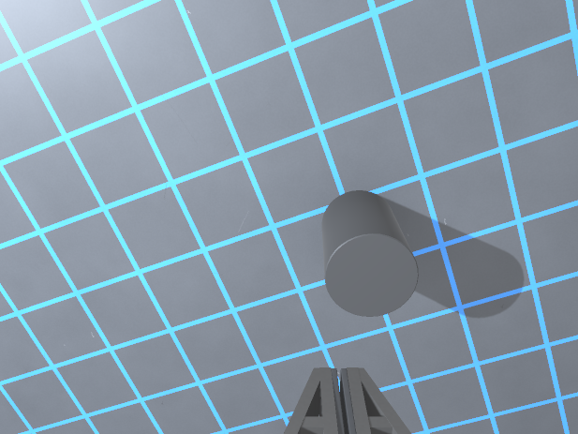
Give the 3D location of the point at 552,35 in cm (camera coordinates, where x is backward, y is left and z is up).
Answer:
(-19.8, -11.3, 7.8)

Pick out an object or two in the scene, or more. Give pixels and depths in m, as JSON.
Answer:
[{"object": "cylinder", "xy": [366, 255], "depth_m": 0.177}]

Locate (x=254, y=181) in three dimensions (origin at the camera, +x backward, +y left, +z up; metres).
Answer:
(-0.227, 0.017, 0.018)

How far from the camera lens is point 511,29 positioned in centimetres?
19.8

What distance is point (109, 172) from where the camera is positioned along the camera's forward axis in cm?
22.9

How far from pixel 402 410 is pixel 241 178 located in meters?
0.167

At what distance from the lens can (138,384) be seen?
27.4 cm

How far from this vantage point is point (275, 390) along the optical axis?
0.889 ft

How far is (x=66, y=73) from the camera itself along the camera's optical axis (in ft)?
0.698

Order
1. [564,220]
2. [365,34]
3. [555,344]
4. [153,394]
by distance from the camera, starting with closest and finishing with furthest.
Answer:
1. [365,34]
2. [564,220]
3. [555,344]
4. [153,394]

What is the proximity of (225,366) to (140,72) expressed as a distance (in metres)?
0.165

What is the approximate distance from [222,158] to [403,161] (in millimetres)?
87

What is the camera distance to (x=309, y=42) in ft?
0.667

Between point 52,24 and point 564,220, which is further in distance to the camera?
point 564,220

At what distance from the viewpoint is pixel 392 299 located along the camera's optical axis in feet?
0.600

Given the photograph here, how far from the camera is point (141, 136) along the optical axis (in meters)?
0.221

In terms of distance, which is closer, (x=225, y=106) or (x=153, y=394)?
(x=225, y=106)

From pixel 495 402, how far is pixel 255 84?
22.2 centimetres
